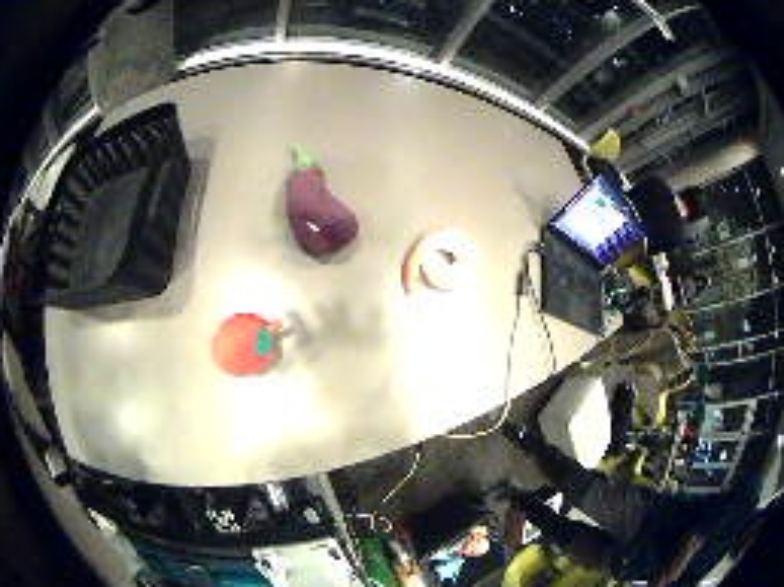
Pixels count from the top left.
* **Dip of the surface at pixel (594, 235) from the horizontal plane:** 69 degrees
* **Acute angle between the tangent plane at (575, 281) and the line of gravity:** 89 degrees
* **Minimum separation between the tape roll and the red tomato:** 20.6 cm
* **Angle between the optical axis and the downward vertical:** 22 degrees
